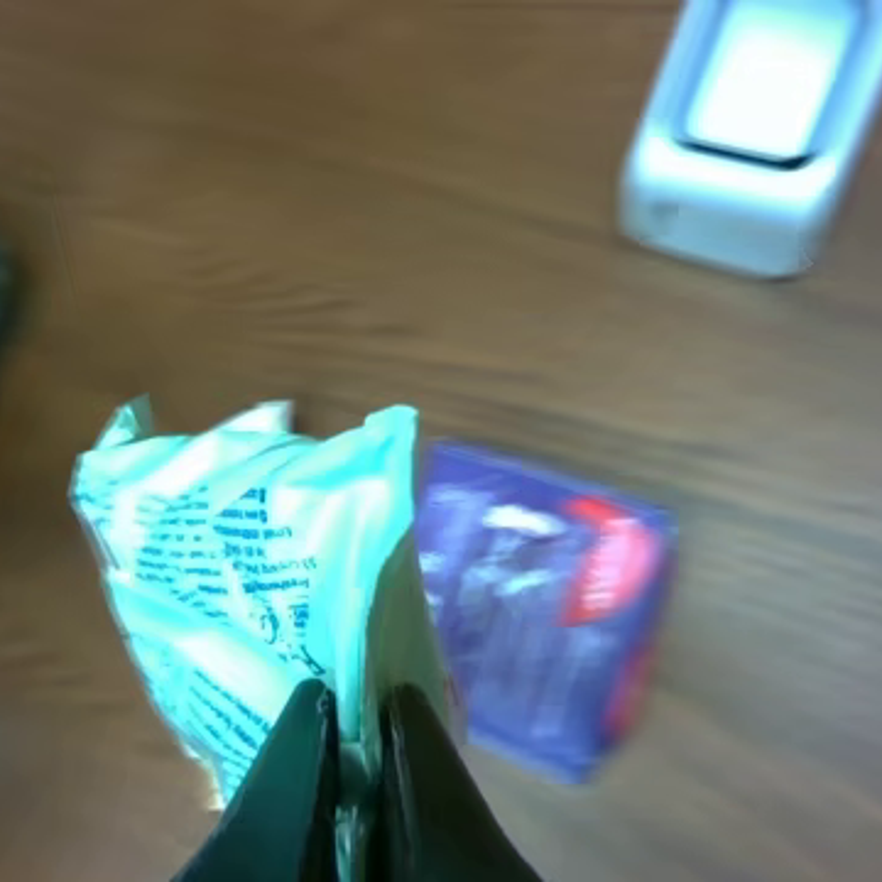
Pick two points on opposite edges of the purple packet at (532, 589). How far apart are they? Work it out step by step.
True size: about 12.5 cm
Endpoints: (498, 750), (558, 474)
Size in pixels = sqrt((558 - 498)^2 + (750 - 474)^2) = 282 px
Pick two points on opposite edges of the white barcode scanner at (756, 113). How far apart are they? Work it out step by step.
True size: about 9.6 cm
Endpoints: (659, 77), (859, 152)
Size in pixels = sqrt((859 - 659)^2 + (152 - 77)^2) = 214 px
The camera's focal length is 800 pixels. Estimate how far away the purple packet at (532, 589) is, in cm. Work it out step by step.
Distance from the camera = focal length * true size / size in pixels = 800 * 12.5 / 282 = 35.5 cm
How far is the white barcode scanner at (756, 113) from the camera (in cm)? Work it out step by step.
Distance from the camera = focal length * true size / size in pixels = 800 * 9.6 / 214 = 35.9 cm
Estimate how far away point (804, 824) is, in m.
0.343
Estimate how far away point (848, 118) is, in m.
0.348
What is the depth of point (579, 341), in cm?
43.9
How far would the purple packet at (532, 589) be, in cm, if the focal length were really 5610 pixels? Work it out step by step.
Distance from the camera = focal length * true size / size in pixels = 5610 * 12.5 / 282 = 248.7 cm
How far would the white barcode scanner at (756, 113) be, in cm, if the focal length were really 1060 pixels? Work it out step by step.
Distance from the camera = focal length * true size / size in pixels = 1060 * 9.6 / 214 = 47.6 cm
